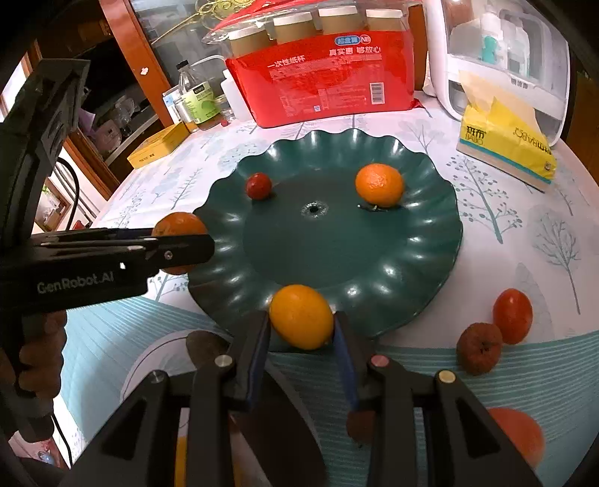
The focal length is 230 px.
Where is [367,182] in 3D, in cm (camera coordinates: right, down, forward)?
(5.2, -5.9, 16.5)

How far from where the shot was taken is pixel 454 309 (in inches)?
5.04

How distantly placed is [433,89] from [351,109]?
0.207m

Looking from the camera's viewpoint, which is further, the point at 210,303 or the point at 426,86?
the point at 426,86

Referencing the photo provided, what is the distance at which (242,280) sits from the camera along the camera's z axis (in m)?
0.177

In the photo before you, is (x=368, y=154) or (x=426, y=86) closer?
(x=368, y=154)

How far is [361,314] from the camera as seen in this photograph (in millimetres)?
129

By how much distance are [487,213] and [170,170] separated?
0.506 metres

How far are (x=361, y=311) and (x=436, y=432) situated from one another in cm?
8.9

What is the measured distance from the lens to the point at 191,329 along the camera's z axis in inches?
6.80

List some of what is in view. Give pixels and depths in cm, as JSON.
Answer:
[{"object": "small red tomato", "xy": [258, 185], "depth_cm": 21.7}, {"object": "red cup pack", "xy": [318, 86], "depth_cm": 27.2}, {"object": "brown wrinkled fruit", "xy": [479, 348], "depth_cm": 9.0}, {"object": "mandarin", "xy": [379, 184], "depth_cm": 16.1}, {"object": "dark overripe banana", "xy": [277, 423], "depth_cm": 9.7}, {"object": "smaller yellow-orange citrus", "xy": [301, 315], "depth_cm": 10.3}]

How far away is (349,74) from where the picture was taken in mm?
249

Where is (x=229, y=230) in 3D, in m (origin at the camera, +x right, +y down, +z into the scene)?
(-0.069, -0.026, 0.213)

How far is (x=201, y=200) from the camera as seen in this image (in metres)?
0.276

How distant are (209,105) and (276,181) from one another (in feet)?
1.234

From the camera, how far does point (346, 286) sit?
0.507 feet

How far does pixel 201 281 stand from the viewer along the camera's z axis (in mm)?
169

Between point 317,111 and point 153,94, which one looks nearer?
point 317,111
